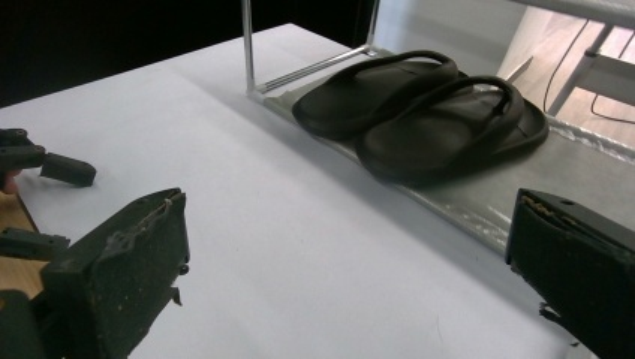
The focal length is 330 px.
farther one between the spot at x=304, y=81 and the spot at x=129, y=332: spot at x=304, y=81
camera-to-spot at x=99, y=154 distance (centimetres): 34.5
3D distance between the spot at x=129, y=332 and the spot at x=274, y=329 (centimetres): 17.9
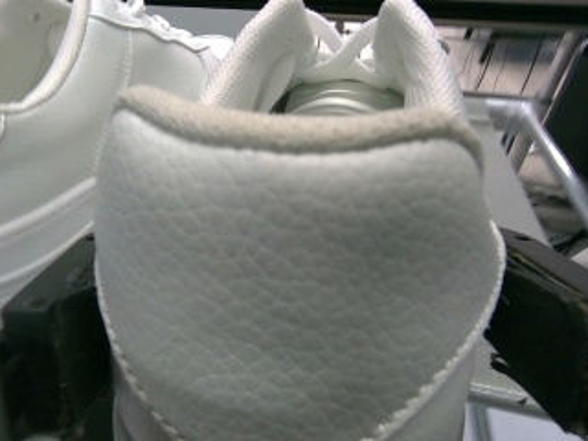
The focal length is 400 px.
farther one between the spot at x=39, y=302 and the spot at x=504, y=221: spot at x=504, y=221
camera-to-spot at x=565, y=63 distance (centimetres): 137.8
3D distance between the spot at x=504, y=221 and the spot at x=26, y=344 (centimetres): 22.4
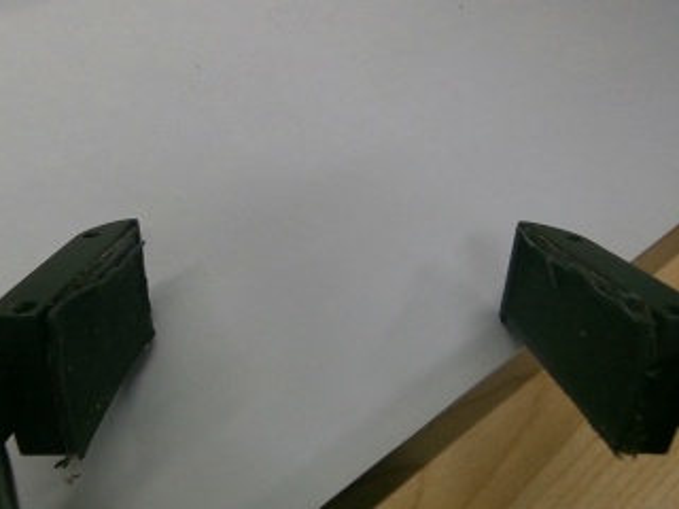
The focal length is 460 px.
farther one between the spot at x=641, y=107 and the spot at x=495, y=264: spot at x=641, y=107
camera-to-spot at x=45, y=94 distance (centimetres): 13.7
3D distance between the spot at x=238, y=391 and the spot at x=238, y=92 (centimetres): 9.6
